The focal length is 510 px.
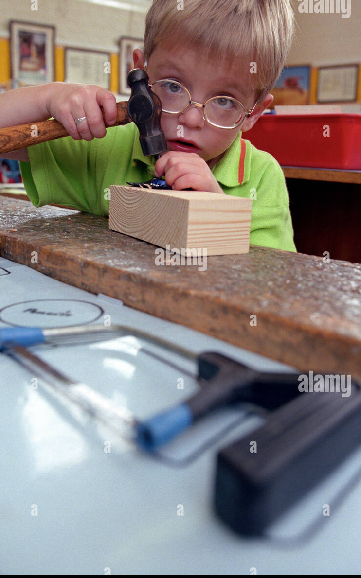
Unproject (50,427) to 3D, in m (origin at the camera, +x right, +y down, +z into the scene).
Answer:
(-0.08, 0.09, 0.32)

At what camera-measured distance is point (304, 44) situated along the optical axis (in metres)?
5.37

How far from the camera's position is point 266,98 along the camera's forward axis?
115 cm

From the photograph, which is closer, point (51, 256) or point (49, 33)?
point (51, 256)

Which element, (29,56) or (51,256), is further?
(29,56)

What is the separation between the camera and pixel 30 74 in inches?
171

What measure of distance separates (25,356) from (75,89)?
0.69 metres

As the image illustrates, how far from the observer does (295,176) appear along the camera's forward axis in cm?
161

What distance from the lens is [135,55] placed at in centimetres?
116

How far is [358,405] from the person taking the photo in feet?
0.96

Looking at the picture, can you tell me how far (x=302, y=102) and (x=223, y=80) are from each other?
4.86m

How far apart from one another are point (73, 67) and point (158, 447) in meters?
4.95

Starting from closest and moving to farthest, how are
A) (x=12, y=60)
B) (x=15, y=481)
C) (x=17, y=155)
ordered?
(x=15, y=481) < (x=17, y=155) < (x=12, y=60)

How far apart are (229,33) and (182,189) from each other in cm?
33

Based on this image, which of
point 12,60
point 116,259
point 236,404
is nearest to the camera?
point 236,404

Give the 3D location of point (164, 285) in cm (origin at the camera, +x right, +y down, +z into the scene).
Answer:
(-2, 0, 50)

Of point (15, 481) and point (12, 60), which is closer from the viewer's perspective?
point (15, 481)

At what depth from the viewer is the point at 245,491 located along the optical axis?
239 mm

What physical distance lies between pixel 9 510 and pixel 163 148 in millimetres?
746

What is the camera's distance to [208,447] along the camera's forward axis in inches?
12.1

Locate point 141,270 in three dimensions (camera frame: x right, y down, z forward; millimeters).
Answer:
(-42, -21, 554)

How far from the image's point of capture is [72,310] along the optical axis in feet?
1.70

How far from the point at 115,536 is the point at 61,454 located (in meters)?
0.07
